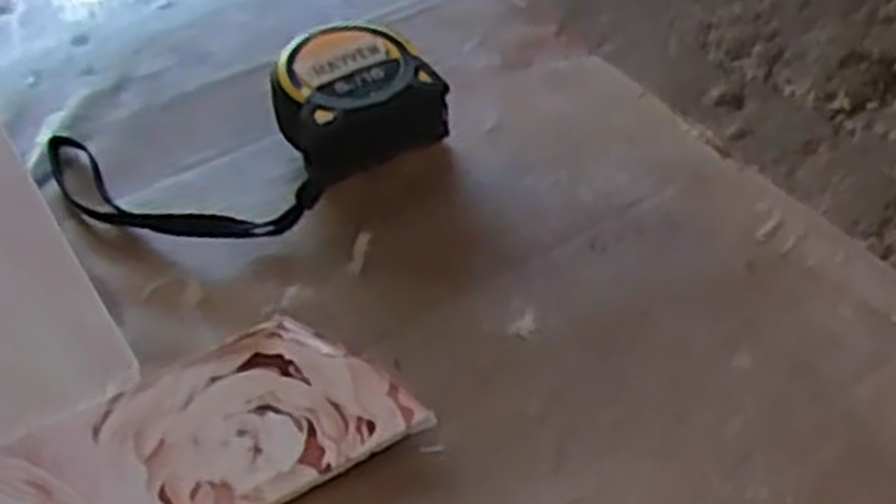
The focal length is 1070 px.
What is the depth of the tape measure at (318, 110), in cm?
45.9
